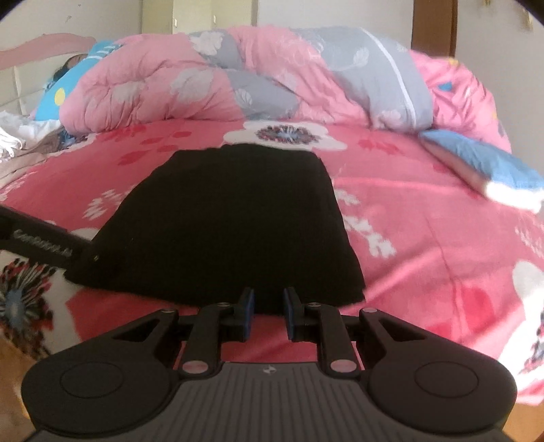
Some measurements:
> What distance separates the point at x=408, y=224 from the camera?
245 millimetres
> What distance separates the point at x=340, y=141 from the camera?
484 millimetres
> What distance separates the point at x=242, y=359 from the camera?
137 millimetres
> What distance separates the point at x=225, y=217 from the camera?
226 millimetres
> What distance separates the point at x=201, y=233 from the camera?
208 millimetres
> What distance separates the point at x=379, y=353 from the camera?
65 millimetres
